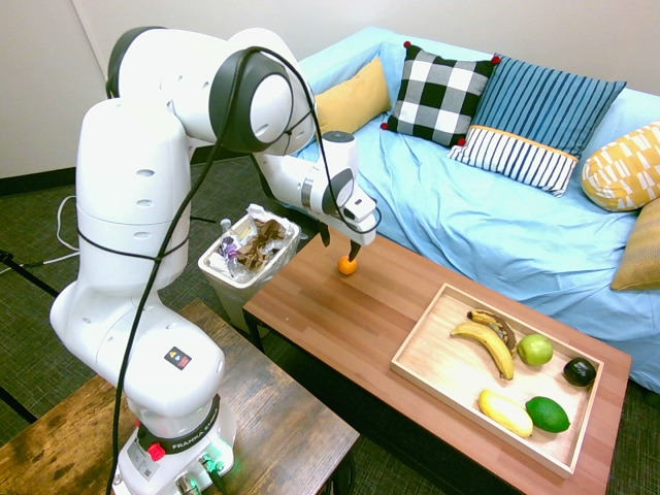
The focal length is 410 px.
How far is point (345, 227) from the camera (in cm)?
99.6
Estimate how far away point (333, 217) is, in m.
1.007
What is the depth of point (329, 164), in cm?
82.4
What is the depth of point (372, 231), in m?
0.970
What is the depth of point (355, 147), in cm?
85.5
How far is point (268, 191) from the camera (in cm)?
85.4
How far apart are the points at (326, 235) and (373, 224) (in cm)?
17.7
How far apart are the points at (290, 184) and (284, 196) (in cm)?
3.2
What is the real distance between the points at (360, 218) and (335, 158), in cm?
15.6
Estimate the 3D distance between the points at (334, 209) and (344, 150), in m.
0.122
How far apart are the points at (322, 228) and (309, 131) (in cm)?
49.9
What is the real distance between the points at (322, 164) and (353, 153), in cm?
7.4
